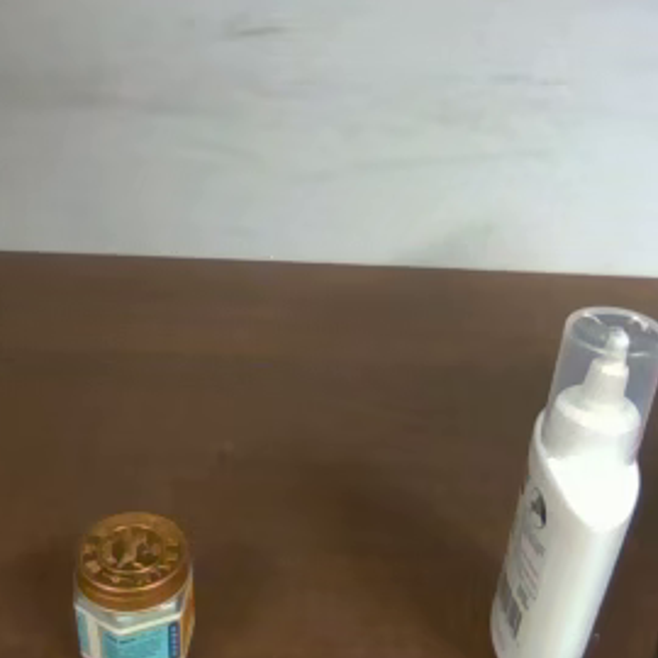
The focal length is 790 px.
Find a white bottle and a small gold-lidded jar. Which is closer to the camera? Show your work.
White bottle: pixel (583, 478), depth ≈ 23.9 cm
Small gold-lidded jar: pixel (135, 608), depth ≈ 26.6 cm
Comparison: 23.9 < 26.6
Answer: white bottle
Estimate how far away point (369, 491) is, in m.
0.390
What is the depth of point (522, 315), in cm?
56.5
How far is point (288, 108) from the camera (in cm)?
58.0
